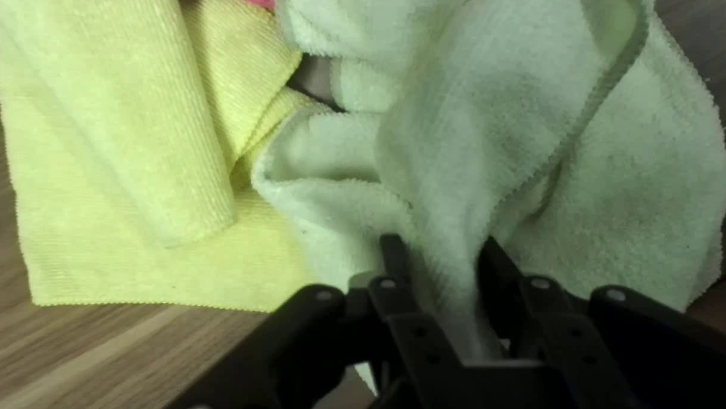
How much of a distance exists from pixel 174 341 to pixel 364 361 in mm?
154

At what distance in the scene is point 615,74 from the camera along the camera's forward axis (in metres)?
0.139

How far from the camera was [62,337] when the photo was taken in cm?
24.1

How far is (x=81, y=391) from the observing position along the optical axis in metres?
0.248

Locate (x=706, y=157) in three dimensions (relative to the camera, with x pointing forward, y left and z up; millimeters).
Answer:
(153, -120, 17)

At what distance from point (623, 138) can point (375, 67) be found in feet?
0.306

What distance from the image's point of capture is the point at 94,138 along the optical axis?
6.67 inches

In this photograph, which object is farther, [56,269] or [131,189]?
[56,269]

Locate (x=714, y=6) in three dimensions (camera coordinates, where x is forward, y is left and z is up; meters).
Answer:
(0.179, -0.143, 0.081)

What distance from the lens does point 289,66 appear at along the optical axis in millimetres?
182

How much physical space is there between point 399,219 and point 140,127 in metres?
0.104

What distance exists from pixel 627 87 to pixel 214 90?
0.155 meters

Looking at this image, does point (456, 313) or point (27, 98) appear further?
point (27, 98)

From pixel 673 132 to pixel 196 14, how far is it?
18.6cm

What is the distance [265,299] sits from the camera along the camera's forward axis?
0.217 metres

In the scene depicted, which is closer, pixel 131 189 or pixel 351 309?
pixel 351 309

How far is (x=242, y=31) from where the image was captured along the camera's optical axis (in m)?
0.181

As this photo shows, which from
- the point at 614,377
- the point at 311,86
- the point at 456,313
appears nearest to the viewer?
the point at 614,377

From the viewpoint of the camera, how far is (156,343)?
23.6cm

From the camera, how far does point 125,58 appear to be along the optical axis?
0.161m

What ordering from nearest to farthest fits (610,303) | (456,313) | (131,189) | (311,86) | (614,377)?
(614,377) → (610,303) → (456,313) → (131,189) → (311,86)

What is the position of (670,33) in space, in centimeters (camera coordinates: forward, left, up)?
(18.2, -12.7, 7.1)

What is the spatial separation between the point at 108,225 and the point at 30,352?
0.101 metres
